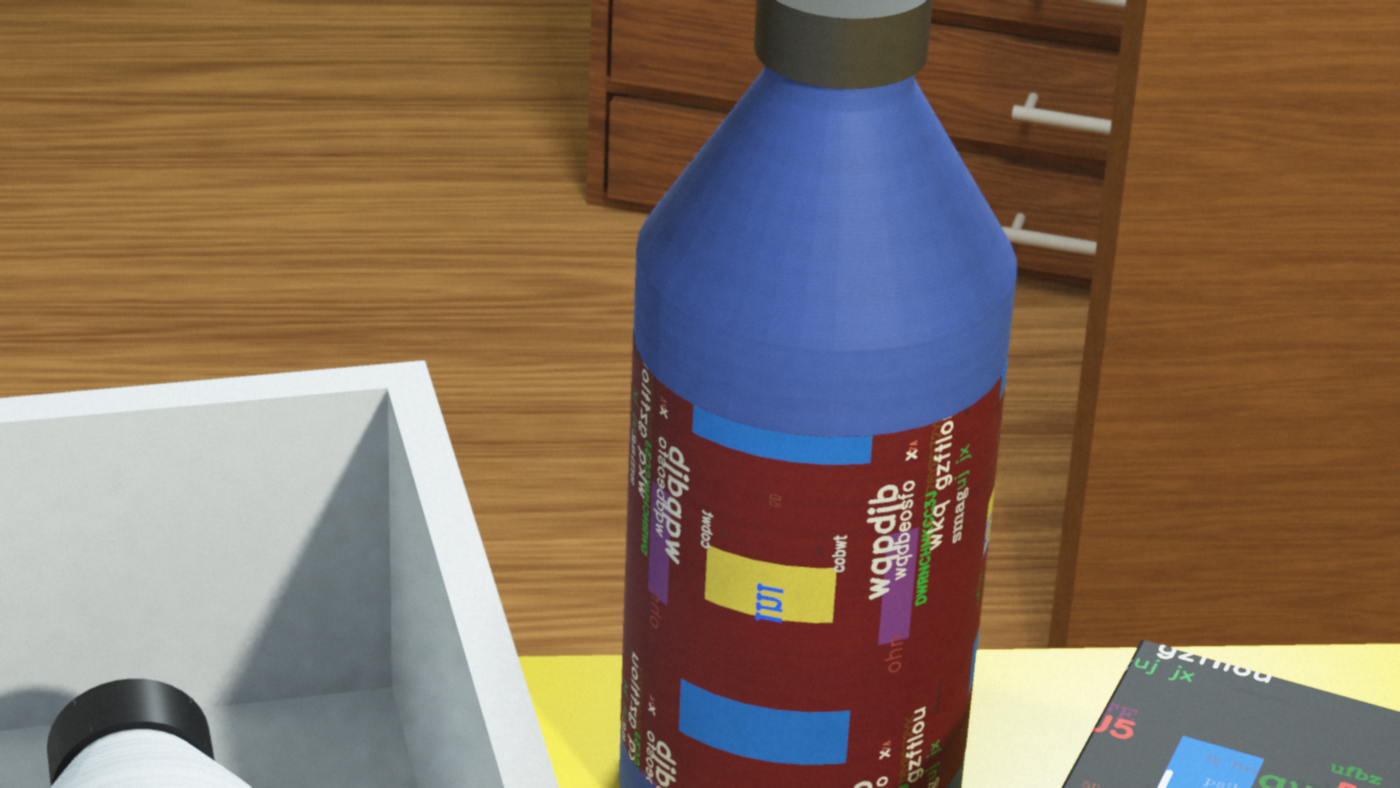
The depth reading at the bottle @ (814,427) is 0.54 m.
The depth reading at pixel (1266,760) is 0.53 m.
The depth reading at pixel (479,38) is 2.88 m.
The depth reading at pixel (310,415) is 0.61 m.
